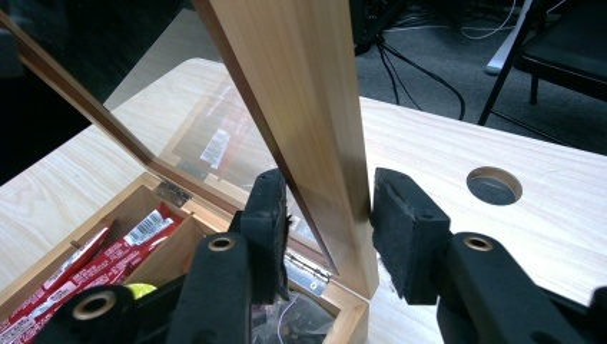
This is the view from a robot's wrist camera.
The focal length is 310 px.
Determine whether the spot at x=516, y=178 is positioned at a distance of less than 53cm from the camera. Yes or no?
yes
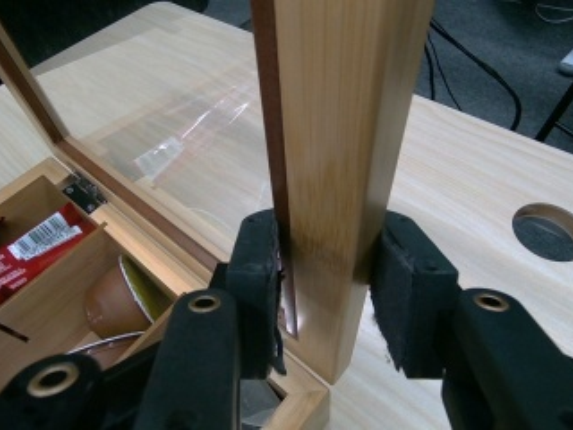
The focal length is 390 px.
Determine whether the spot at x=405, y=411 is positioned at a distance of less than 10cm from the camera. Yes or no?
no
